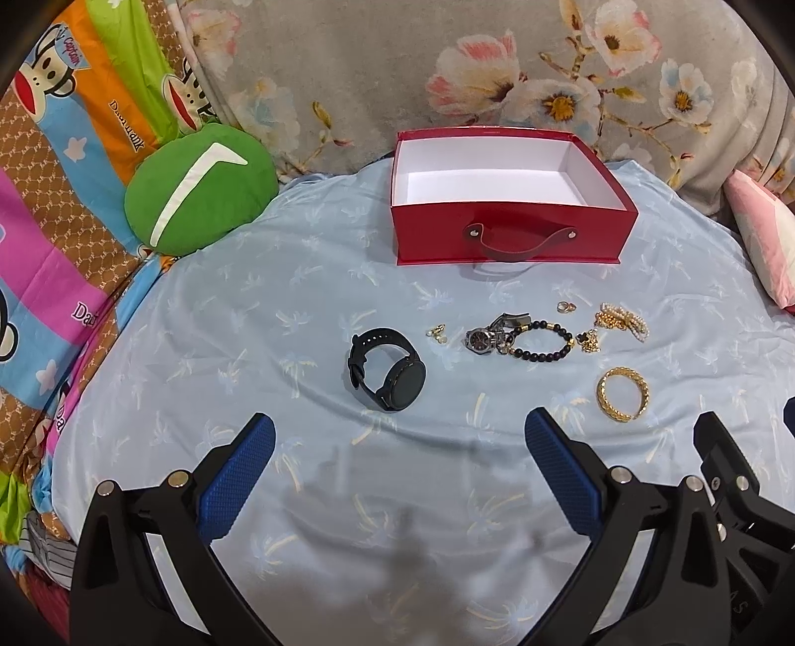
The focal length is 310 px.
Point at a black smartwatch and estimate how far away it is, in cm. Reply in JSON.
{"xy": [404, 380], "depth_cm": 24.2}
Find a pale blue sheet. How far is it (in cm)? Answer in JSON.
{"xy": [418, 525], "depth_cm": 18.8}
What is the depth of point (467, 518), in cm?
18.7
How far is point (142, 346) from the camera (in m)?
0.355
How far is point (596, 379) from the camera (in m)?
0.246
